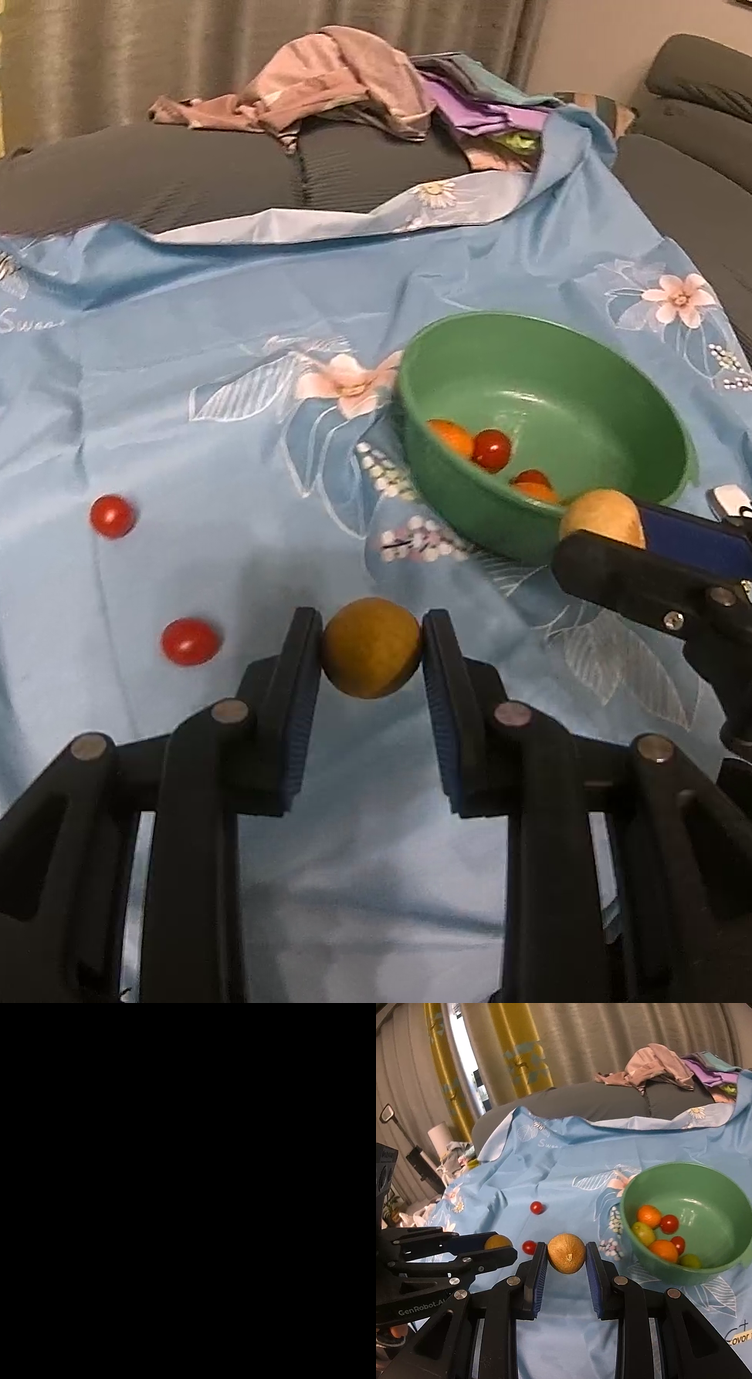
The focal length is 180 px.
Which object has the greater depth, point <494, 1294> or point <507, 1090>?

point <507, 1090>

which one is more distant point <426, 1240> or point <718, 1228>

point <718, 1228>

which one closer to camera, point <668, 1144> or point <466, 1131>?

point <668, 1144>

